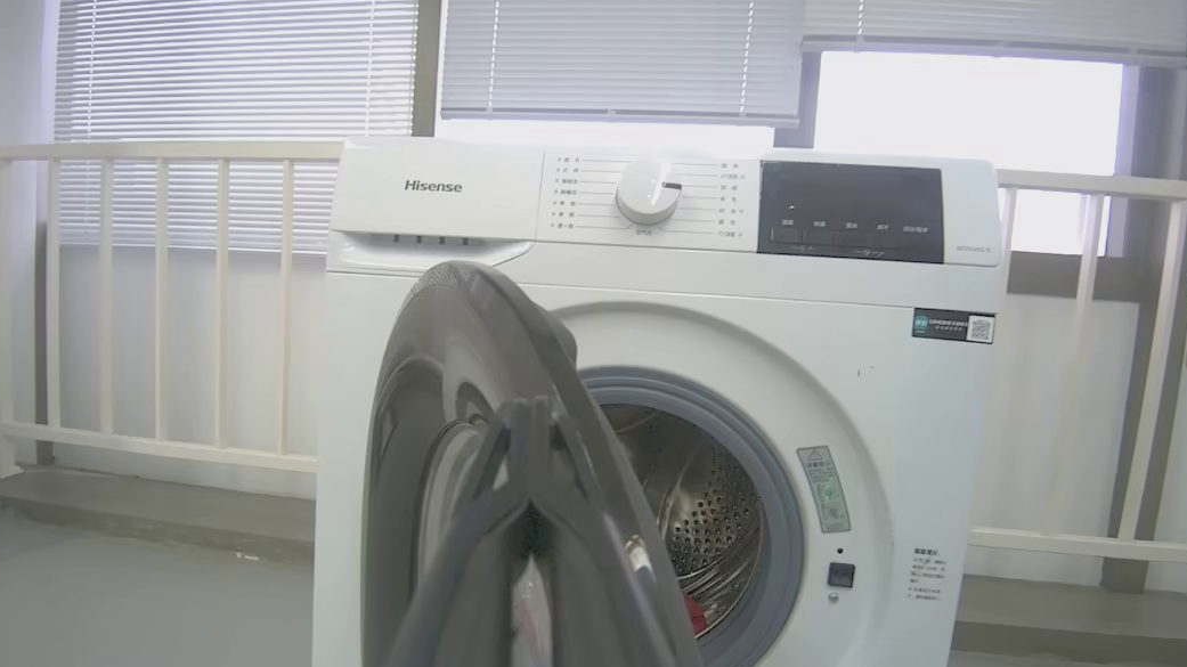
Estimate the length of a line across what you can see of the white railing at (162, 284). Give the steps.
Physical size ≈ 80.6 cm
Opposite edges: (162, 143), (163, 456)
Apparent size = √((163 − 162)² + (456 − 143)²) = 313 px
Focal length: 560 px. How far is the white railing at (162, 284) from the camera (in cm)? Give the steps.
Distance from the camera = focal length × physical size / apparent size = 560 × 80.6 / 313 = 144.2 cm
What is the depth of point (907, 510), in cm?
47.2
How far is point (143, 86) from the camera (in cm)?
151.3
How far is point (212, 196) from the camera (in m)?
1.414
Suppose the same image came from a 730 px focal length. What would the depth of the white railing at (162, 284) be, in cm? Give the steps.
Distance from the camera = focal length × physical size / apparent size = 730 × 80.6 / 313 = 188.0 cm
